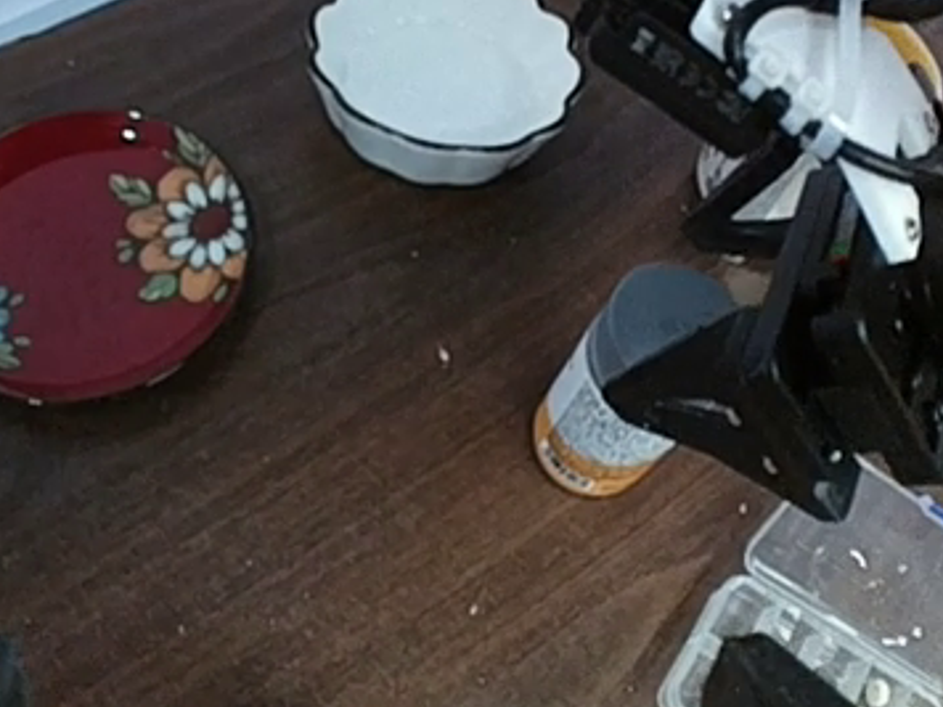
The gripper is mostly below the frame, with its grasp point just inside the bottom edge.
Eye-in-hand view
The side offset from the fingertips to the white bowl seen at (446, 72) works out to 4 cm to the right.
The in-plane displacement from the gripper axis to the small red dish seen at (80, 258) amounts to 13 cm to the left and 9 cm down.
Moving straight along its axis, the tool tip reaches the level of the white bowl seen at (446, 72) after 41 cm.
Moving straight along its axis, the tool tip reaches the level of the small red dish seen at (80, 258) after 29 cm.
